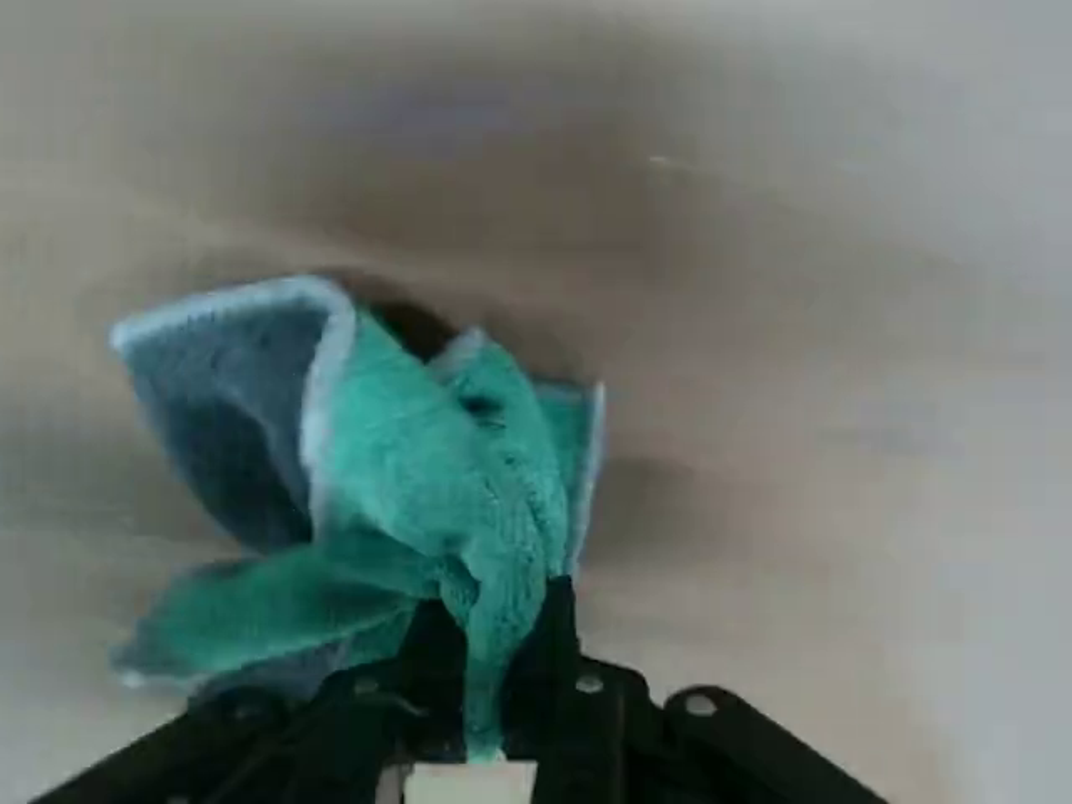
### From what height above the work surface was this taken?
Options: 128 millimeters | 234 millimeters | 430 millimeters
128 millimeters

